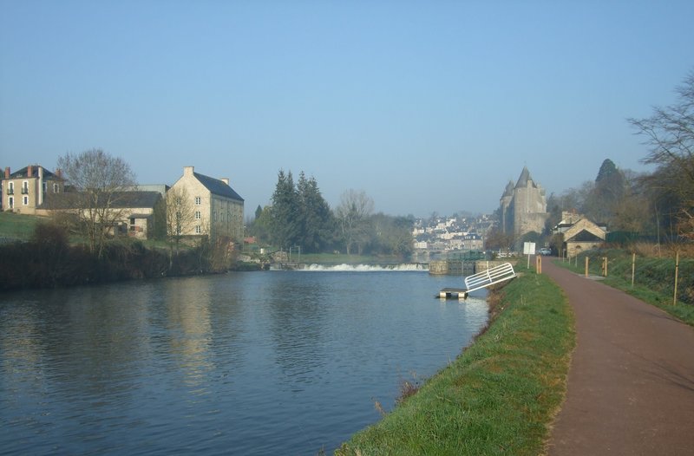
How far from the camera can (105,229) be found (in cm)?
5022

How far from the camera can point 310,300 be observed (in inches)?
1423

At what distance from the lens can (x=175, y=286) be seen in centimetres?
4638

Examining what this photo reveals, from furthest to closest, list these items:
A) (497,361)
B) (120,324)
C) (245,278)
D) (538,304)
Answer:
(245,278)
(120,324)
(538,304)
(497,361)

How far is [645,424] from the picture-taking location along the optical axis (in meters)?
7.53

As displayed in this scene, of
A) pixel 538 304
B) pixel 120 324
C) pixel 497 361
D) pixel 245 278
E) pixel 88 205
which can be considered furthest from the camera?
pixel 245 278

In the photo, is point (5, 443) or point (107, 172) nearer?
point (5, 443)

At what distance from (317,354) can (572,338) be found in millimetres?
7595

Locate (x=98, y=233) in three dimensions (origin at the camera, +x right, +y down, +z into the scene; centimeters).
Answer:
(-1907, 43, 4859)

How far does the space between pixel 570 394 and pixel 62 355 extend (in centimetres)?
1482

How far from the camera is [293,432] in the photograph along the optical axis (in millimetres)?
11281

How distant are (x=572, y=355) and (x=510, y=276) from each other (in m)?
26.1

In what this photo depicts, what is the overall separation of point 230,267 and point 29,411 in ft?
194

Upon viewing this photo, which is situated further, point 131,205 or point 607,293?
point 131,205

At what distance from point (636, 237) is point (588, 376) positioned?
1750 inches

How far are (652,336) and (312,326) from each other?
13.3 metres

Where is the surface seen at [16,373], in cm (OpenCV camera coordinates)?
(-843, 370, 1612)

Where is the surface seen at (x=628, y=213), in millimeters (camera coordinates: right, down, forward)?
(24834, -1263, 55875)

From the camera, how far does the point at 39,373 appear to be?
16047 mm

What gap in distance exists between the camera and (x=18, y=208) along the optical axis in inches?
2906

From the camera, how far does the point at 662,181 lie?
36969 millimetres

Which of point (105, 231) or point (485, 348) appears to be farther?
point (105, 231)

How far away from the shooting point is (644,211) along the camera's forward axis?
5275 cm
